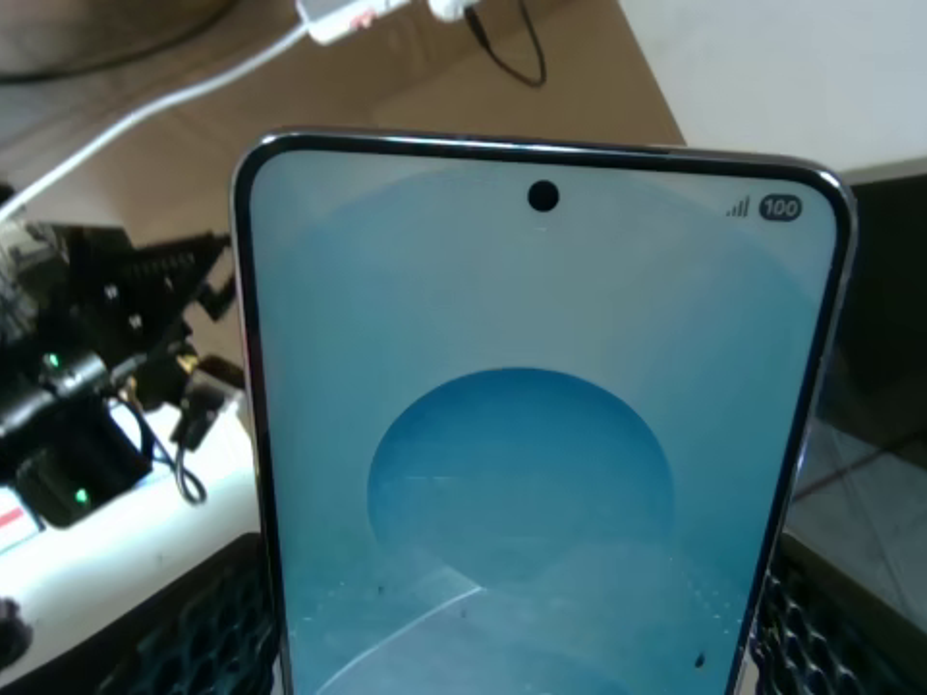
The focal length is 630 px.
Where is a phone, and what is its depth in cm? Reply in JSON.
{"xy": [537, 307], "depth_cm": 7.5}
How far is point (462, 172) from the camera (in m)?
0.070
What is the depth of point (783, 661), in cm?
8.1
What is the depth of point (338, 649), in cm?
9.1
